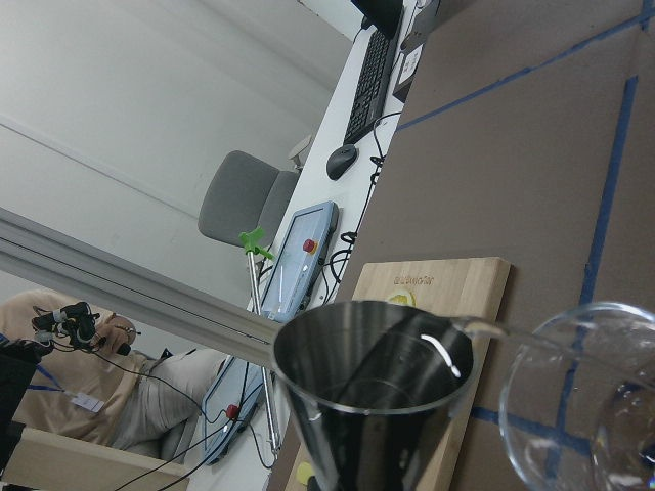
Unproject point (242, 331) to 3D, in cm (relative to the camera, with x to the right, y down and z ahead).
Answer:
(-11.3, 11.0, 62.4)

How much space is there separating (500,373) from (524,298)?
0.070 metres

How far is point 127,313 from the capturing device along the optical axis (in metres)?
0.563

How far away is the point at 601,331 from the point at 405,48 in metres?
0.990

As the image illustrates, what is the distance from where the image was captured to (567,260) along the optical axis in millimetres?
402

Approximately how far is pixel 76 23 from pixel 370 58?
1.860m

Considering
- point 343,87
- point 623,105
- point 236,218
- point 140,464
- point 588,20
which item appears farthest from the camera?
point 236,218

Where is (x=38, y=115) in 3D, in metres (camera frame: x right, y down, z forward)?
(-1.398, -0.643, 2.288)

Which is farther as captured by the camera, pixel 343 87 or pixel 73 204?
pixel 73 204

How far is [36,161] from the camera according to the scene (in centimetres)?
227.1

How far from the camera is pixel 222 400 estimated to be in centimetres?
114.0

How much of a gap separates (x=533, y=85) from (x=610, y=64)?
0.093 metres

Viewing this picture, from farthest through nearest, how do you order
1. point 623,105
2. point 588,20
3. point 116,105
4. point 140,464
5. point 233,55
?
point 233,55 > point 116,105 > point 140,464 > point 588,20 > point 623,105

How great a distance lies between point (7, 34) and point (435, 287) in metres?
2.628

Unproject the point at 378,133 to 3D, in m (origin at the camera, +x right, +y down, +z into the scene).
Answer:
(0.117, -0.269, 1.117)

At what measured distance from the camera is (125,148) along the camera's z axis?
2462mm

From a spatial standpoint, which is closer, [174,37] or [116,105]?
[116,105]

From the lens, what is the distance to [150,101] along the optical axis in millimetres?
2546

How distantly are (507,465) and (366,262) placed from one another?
0.359 metres

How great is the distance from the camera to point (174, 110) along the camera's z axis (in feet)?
8.533

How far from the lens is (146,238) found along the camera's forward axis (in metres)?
2.479

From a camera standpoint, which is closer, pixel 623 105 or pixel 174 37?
pixel 623 105

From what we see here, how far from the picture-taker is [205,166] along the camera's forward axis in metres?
2.654
